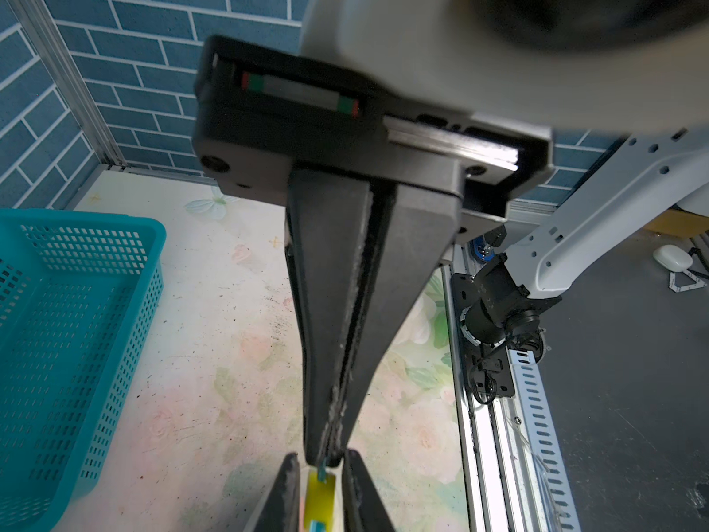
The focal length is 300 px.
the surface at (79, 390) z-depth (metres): 0.35
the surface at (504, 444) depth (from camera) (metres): 0.42
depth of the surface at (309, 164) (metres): 0.07
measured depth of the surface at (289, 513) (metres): 0.06
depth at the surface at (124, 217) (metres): 0.39
